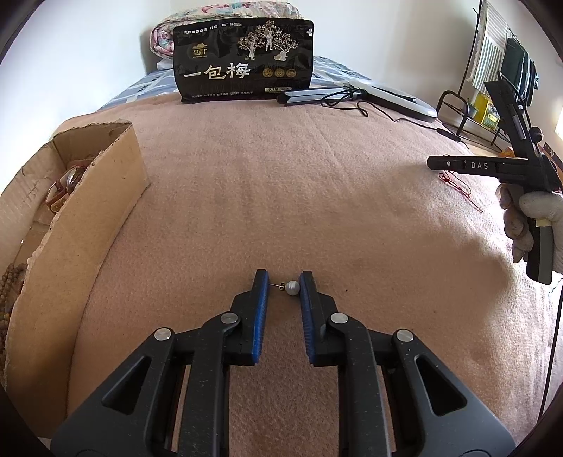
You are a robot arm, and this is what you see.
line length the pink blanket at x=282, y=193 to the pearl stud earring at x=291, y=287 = 85mm
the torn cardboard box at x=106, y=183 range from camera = 110mm
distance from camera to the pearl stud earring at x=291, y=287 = 119mm
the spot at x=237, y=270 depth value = 130mm
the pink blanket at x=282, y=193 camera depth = 179mm
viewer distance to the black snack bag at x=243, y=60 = 281mm
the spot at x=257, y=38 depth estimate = 256mm
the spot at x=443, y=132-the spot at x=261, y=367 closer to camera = the spot at x=261, y=367
